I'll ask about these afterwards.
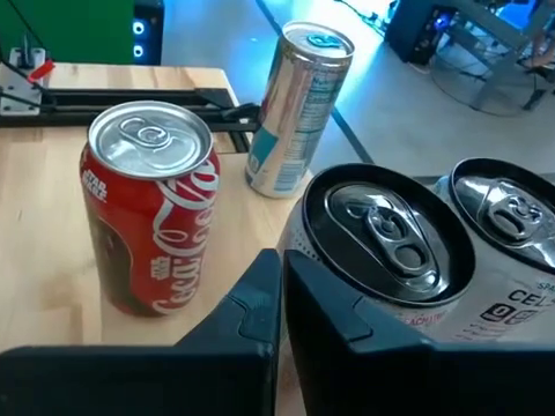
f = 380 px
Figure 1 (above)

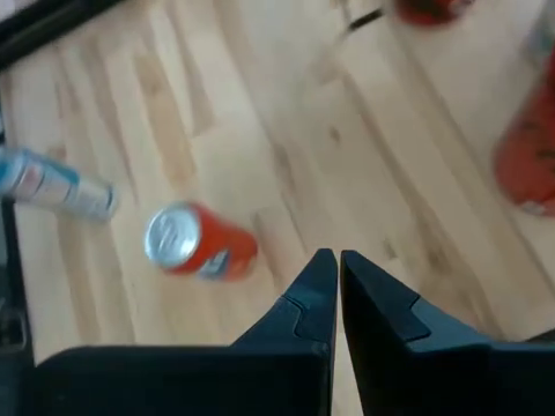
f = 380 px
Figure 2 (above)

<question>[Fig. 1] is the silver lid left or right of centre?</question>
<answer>Left.</answer>
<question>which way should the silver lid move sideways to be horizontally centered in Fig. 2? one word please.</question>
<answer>Right.</answer>
